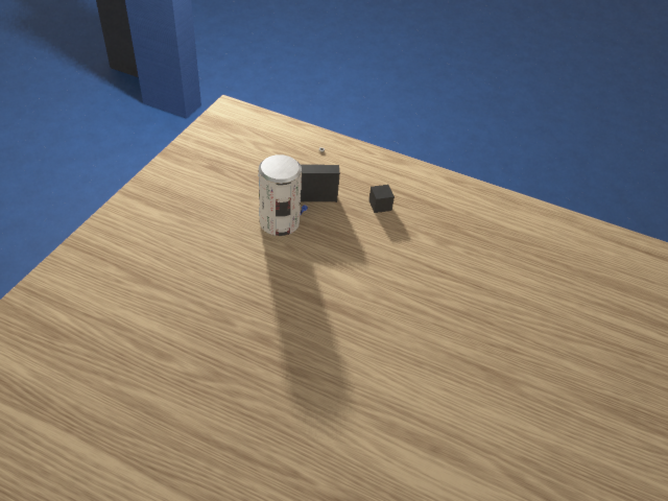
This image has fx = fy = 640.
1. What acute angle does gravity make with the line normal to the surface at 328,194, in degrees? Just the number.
90
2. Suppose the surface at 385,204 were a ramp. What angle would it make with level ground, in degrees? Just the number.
90
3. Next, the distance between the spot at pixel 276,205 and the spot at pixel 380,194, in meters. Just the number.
0.194
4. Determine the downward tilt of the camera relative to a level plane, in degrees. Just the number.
47
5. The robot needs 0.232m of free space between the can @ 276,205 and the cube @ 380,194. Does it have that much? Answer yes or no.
No.
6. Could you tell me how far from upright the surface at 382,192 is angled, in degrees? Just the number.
89
